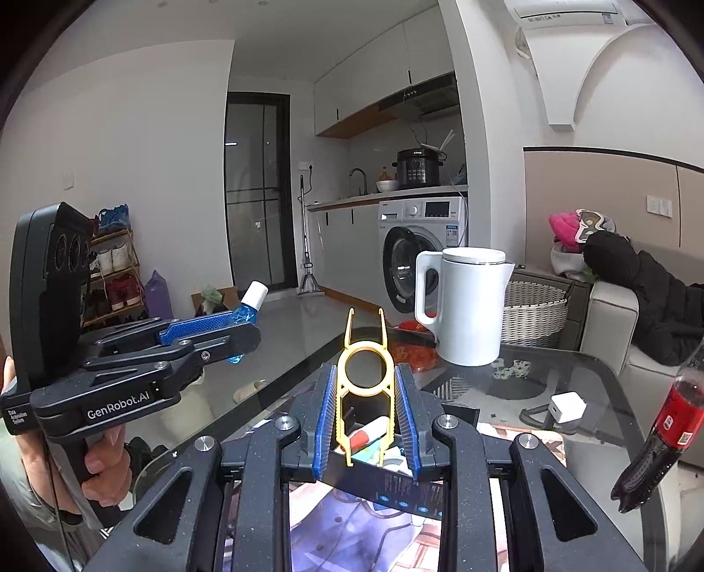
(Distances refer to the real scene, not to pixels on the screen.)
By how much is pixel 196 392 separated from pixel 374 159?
2432mm

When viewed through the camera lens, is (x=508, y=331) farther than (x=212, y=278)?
No

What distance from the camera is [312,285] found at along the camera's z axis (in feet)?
8.873

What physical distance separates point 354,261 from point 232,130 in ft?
5.796

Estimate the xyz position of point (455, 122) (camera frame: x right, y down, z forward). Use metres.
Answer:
(0.676, -1.355, 1.593)

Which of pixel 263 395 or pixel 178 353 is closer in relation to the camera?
pixel 178 353

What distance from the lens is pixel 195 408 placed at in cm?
64.0

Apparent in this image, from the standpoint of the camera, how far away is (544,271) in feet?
3.746

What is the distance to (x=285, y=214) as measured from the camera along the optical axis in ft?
8.092

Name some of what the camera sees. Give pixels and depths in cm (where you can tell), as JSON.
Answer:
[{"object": "thin yellow clip", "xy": [364, 387]}, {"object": "mat", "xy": [352, 537], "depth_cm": 19.6}, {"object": "shoe rack", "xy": [115, 273]}]

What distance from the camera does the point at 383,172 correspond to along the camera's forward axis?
2.169m

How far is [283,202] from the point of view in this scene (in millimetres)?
2430

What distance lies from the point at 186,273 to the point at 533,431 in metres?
1.914

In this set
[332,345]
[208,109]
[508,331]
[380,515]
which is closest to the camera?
[380,515]

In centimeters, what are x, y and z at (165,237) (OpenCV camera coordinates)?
(-130.0, -43.9, 137.1)

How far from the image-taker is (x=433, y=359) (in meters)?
0.551

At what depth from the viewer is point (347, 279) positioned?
2.283 meters

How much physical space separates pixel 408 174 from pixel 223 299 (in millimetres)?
1351
